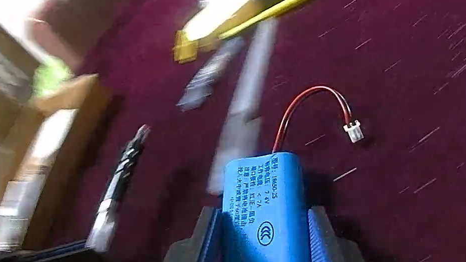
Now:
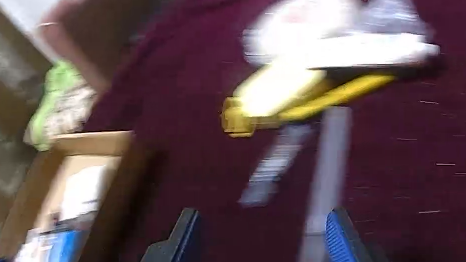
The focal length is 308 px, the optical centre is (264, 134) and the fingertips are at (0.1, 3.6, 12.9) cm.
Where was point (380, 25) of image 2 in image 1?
out of view
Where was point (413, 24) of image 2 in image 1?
out of view
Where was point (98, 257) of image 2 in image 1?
[61, 190]
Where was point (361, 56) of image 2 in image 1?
out of view
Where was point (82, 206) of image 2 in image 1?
[50, 145]
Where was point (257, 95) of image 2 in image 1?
[199, 22]
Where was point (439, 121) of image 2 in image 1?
[358, 16]
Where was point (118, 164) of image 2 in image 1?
[84, 102]
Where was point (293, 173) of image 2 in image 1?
[224, 74]
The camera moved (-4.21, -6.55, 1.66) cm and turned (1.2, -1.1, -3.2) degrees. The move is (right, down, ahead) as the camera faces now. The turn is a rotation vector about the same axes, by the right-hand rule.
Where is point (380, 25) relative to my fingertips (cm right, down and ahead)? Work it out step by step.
In image 1: out of view, so can't triangulate
Depth ≈ 21.7 cm
Right of the camera ≈ 9.1 cm
Down from the camera ≈ -8.5 cm
Offset = (right, down, depth) - fingertips = (9.1, -8.5, 21.7) - (0.1, 3.6, 12.9) = (9.0, -12.1, 8.8) cm
Between the fingers? no
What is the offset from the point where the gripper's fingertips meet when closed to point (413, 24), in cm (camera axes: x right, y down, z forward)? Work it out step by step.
In image 1: out of view, so can't triangulate
Depth ≈ 19.9 cm
Right of the camera ≈ 11.1 cm
Down from the camera ≈ -8.2 cm
Offset = (right, down, depth) - fingertips = (11.1, -8.2, 19.9) - (0.1, 3.6, 12.9) = (11.0, -11.8, 7.0) cm
Between the fingers? no
